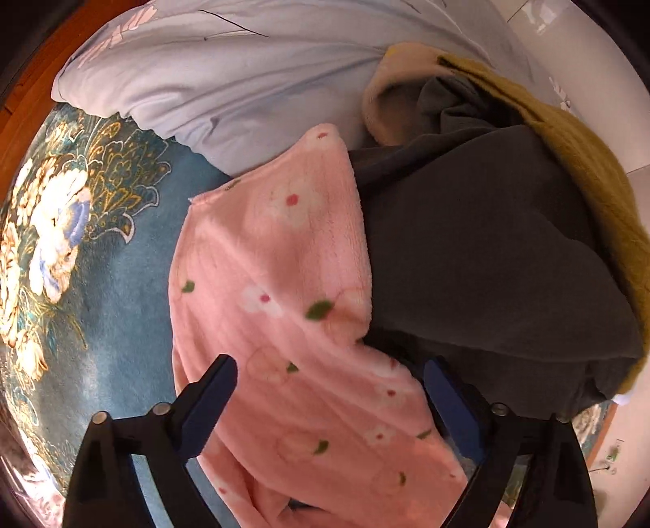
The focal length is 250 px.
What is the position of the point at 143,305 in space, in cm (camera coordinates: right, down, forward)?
(-19.2, 2.8, 21.0)

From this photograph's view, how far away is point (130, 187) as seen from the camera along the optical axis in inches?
8.32

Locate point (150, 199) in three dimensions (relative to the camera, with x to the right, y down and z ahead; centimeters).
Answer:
(-19.6, -8.8, 21.7)

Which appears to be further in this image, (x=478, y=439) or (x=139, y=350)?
(x=139, y=350)

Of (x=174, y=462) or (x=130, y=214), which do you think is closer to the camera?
(x=174, y=462)

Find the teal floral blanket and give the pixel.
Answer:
(110, 284)

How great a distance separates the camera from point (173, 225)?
224 millimetres

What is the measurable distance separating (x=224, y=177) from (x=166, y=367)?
21.4 centimetres

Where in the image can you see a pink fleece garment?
[280,293]

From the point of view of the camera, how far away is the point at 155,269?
21.6cm

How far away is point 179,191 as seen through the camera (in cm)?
22.7

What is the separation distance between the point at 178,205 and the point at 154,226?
3.4 centimetres

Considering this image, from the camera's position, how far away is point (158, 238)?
219mm

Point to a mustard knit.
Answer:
(585, 191)

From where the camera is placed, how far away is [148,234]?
0.216 m

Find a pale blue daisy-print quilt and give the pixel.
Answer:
[228,77]

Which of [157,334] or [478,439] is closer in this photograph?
[478,439]

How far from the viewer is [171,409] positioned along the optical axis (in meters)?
0.063

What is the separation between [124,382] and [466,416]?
30.7 centimetres

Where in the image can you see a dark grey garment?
[488,260]

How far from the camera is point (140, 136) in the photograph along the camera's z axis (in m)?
0.216

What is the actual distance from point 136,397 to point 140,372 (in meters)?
0.033
